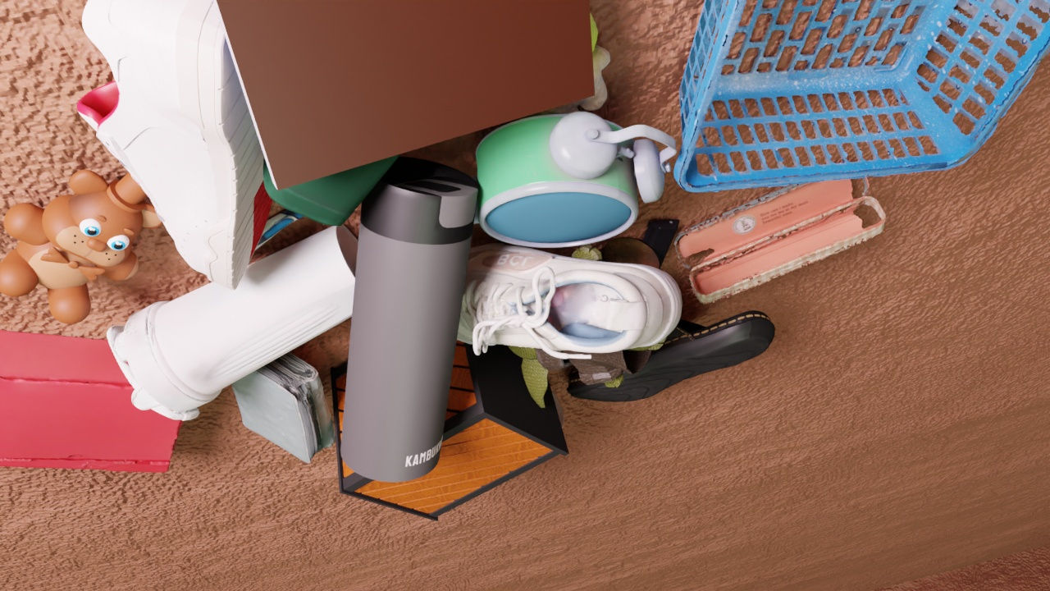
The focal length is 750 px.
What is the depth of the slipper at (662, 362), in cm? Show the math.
Edges: (571, 395), (771, 320)
Actual size parallel to the image plane ≈ 23.4 cm
Apparent size = √((771 − 571)² + (395 − 320)²) = 214 px
Depth = focal length × actual size ÷ apparent size = 750 × 23.4 ÷ 214 = 82.0 cm
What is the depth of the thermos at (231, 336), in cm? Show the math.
Edges: (111, 350), (357, 243)
Actual size parallel to the image plane ≈ 22.4 cm
Apparent size = √((357 − 111)² + (350 − 243)²) = 268 px
Depth = focal length × actual size ÷ apparent size = 750 × 22.4 ÷ 268 = 62.7 cm
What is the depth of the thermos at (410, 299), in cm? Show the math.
Edges: (424, 161), (377, 481)
Actual size parallel to the image plane ≈ 25.0 cm
Apparent size = √((424 − 377)² + (481 − 161)²) = 323 px
Depth = focal length × actual size ÷ apparent size = 750 × 25.0 ÷ 323 = 58.0 cm
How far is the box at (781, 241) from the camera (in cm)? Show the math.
Edges: (689, 279), (879, 202)
Actual size parallel to the image plane ≈ 19.3 cm
Apparent size = √((879 − 689)² + (279 − 202)²) = 205 px
Depth = focal length × actual size ÷ apparent size = 750 × 19.3 ÷ 205 = 70.6 cm
